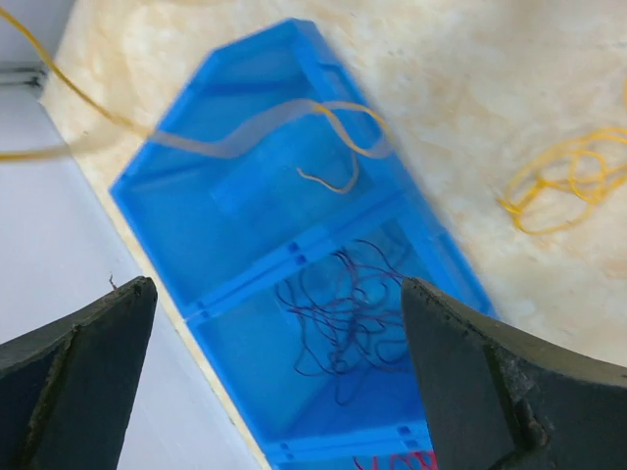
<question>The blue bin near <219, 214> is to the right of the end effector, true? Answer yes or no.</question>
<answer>No</answer>
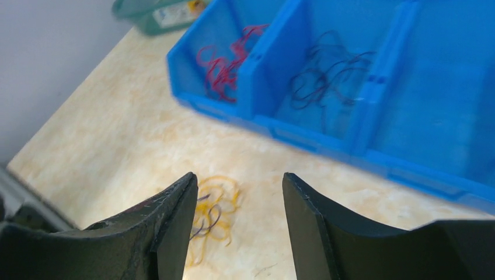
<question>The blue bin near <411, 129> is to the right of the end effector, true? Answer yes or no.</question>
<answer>Yes</answer>
